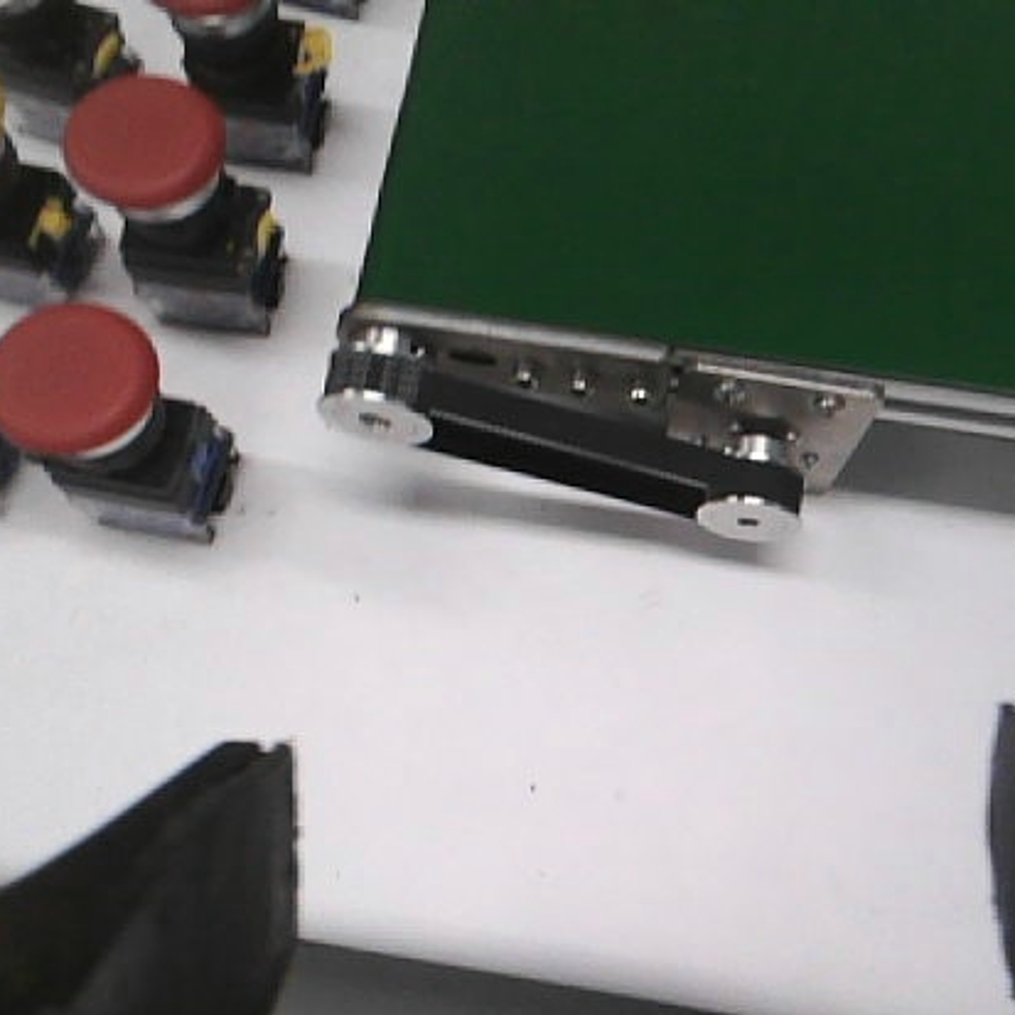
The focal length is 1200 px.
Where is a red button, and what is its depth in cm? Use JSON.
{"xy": [74, 374], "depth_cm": 27.3}
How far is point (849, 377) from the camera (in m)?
0.29
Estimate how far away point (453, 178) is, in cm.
29.9
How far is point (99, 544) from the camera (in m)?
0.34
